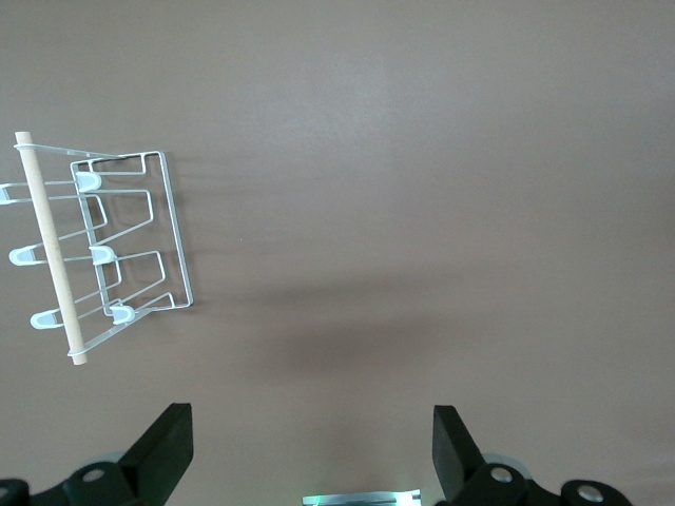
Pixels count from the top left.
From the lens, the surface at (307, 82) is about 55 centimeters away.
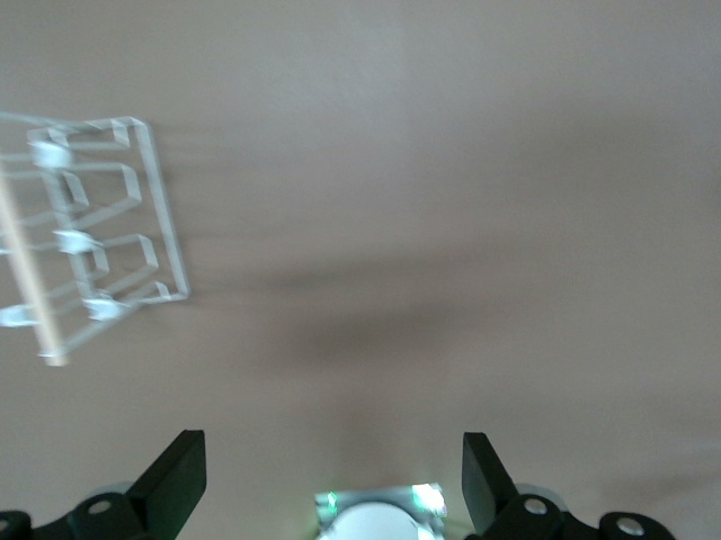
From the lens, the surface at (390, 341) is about 61 centimeters away.
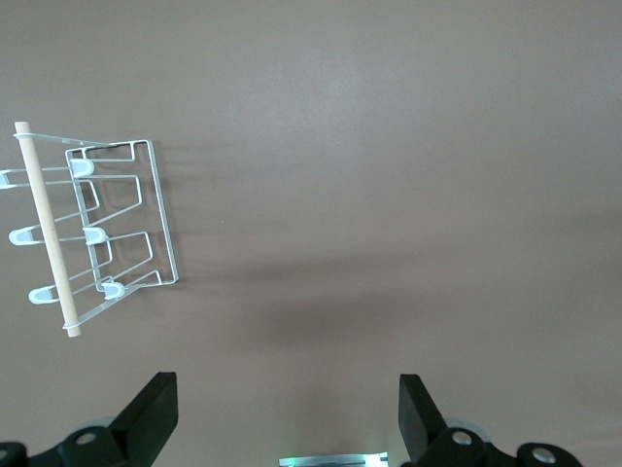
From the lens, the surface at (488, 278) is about 60 centimeters away.
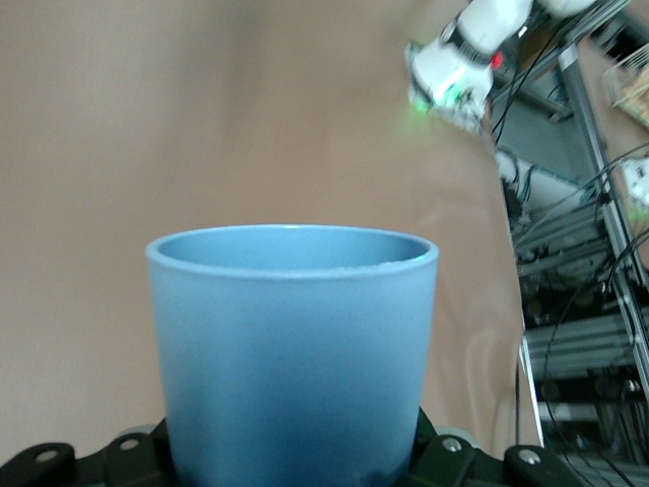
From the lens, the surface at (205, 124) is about 64 centimeters away.
